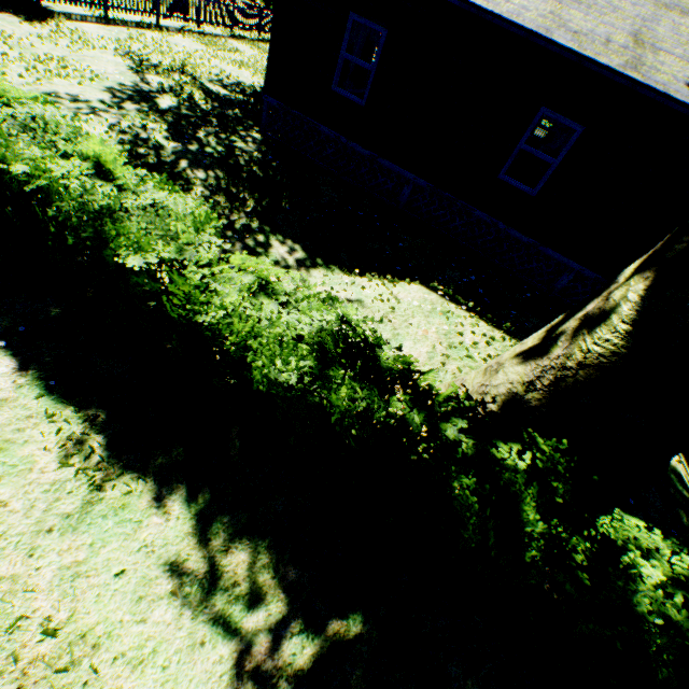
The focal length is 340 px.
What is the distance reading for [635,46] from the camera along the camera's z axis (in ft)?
21.5

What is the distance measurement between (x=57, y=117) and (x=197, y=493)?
15.8 ft

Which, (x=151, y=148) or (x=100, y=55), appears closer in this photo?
(x=151, y=148)

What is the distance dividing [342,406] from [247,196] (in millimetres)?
6890

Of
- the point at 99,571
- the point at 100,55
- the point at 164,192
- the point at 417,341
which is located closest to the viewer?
the point at 99,571

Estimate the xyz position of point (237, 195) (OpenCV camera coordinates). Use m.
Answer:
(-2.46, -3.43, 7.92)

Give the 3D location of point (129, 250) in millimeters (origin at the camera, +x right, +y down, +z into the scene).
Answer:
(-2092, -918, 3355)

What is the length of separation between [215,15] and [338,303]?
22649mm

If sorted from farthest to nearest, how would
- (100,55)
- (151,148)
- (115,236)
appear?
(100,55)
(151,148)
(115,236)

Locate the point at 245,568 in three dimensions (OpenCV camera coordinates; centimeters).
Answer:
(-94, 214, 329)

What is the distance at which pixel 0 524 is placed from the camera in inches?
111

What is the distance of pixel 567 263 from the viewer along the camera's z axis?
903 cm

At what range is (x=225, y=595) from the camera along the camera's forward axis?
3.15m

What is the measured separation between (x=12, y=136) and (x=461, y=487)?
6059 millimetres

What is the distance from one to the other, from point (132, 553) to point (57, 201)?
364 centimetres

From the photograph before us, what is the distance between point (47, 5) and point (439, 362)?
18.7 meters

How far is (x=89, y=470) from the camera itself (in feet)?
11.4

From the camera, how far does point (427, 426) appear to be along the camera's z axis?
3.06 m

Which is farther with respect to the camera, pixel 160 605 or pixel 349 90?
pixel 349 90

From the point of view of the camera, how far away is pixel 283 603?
3176mm

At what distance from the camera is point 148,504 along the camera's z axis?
3443mm

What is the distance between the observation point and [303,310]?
3.47 m
